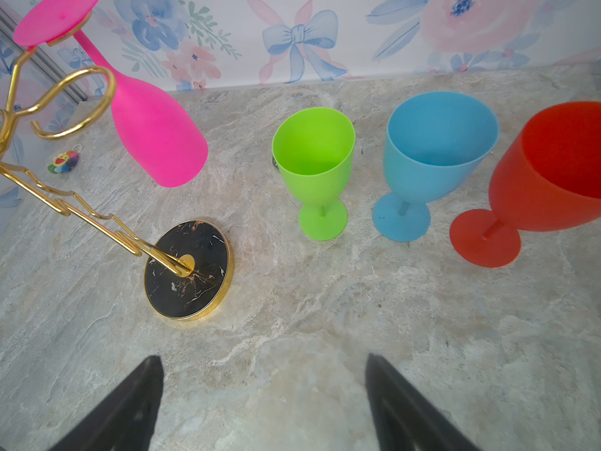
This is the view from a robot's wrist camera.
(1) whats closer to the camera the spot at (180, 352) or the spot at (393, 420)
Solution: the spot at (393, 420)
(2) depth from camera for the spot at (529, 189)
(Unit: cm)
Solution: ~22.8 cm
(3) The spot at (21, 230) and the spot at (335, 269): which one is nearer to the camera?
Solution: the spot at (335, 269)
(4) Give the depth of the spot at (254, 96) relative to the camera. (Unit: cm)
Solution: ~54.8 cm
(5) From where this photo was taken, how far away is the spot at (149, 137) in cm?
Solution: ~24.1 cm
